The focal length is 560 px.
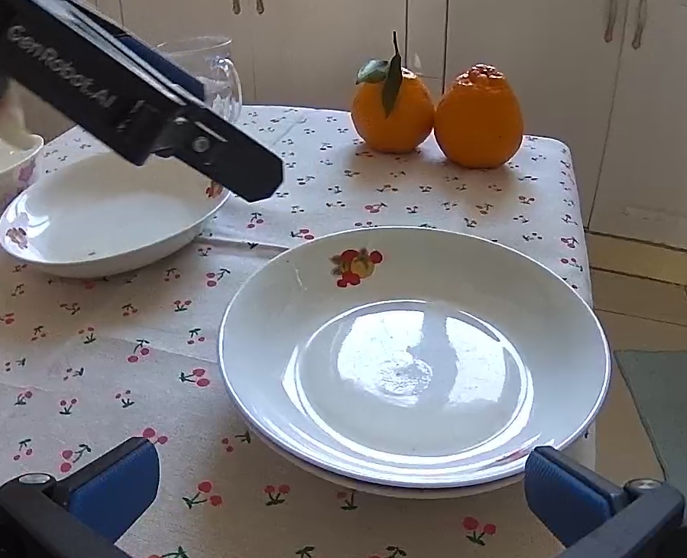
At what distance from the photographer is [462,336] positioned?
0.991 ft

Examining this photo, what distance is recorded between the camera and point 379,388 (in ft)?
0.898

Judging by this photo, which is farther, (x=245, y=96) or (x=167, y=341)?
(x=245, y=96)

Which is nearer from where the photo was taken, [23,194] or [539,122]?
[23,194]

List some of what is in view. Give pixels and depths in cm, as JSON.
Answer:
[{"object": "stacked white fruit-printed plates", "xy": [413, 353], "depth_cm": 29.4}, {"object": "cherry-patterned tablecloth", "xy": [4, 357], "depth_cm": 29.7}]

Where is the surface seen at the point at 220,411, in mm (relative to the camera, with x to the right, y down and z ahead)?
(-60, 64, 267)

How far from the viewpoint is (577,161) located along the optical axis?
120.4cm

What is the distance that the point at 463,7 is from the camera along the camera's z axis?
1.093 meters

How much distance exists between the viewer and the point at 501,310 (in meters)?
0.305

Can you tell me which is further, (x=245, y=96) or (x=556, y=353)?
(x=245, y=96)

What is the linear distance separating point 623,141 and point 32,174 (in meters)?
1.160

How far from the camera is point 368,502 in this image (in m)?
0.223

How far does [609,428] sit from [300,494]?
0.874 m

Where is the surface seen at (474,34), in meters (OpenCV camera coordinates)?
(0.279, -0.528, 1.120)

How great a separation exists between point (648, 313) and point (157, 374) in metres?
1.202

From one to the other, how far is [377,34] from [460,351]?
1065 millimetres

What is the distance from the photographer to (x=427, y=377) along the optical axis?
0.917ft

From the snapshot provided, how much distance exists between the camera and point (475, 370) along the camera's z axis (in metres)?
0.281
